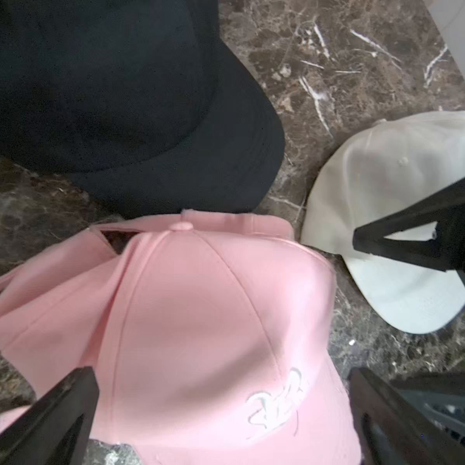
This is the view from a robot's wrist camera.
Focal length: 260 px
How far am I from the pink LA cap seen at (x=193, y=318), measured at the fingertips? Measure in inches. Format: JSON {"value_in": 1.1}
